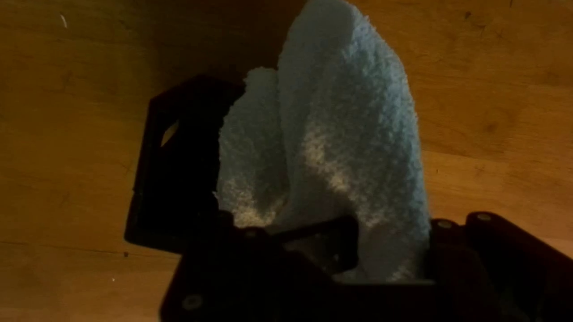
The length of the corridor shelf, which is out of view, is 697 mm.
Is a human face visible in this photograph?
No, none is visible.
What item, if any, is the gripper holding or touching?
A white towel
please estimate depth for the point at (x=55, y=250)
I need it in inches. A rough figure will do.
13 inches
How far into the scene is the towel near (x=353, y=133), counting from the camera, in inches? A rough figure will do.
5 inches
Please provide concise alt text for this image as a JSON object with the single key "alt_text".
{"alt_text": "A dark gripper at a crumpled white towel, with a black object beside it on a wooden surface."}
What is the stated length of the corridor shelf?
697 mm
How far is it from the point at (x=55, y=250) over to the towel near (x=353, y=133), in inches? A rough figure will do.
13 inches
